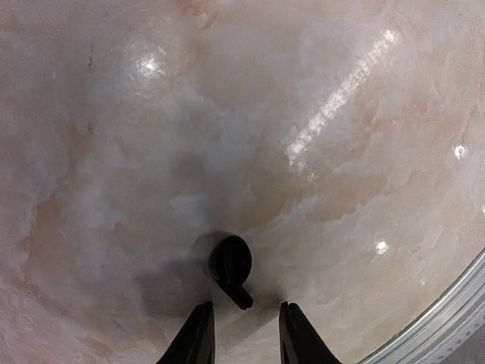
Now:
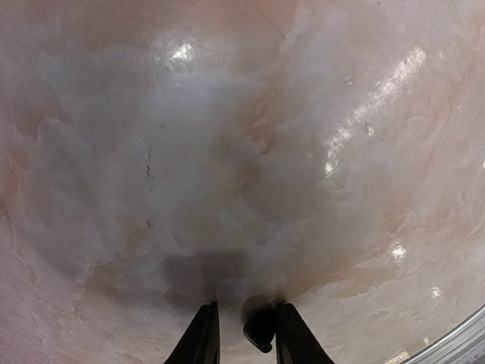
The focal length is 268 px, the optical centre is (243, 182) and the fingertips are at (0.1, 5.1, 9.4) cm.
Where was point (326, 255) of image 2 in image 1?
[294, 154]
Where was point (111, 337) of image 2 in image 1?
[67, 314]
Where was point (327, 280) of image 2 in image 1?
[303, 194]
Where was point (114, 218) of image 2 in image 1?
[54, 127]
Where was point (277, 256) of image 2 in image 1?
[236, 158]
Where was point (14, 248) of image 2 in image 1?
out of view
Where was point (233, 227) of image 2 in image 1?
[180, 118]
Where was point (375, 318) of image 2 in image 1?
[370, 255]
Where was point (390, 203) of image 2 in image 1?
[357, 86]
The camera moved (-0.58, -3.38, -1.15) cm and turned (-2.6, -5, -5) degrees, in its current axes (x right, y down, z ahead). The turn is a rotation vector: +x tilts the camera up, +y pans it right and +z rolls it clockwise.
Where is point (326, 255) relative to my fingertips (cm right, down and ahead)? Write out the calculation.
In image 1: (294, 154)
Lens distortion: small
Corrected for the turn = (294, 154) rotated by (2.6, 5, 5) degrees = (322, 147)
Parallax in y = 147 - 255 = -108 px
Pixels from centre = 147 - 182 = -35 px
Depth = (focal length × move down - pixels from centre × move ahead) / parallax = (268 × (-3.38) - (-35) × (-1.15)) / (-108) = (-905.84 - 40.25) / (-108) = -946.09 / (-108) = 8.8 cm
Right of the camera ≈ 2.9 cm
Down from the camera ≈ 2.5 cm
Offset = (right, down, depth) - fingertips = (2.9, 2.5, 8.8) - (0.1, 5.1, 9.4) = (2.8, -2.6, -0.6) cm
Between the fingers? no
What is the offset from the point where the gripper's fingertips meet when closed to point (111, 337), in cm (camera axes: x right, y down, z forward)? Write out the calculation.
In image 1: (67, 314)
Lens distortion: too large to triangulate
Depth by eye ≈ 11.3 cm
Right of the camera ≈ -6.9 cm
Down from the camera ≈ 8.2 cm
Offset = (right, down, depth) - fingertips = (-6.9, 8.2, 11.3) - (0.1, 5.1, 9.4) = (-7.0, 3.1, 1.9) cm
Between the fingers? no
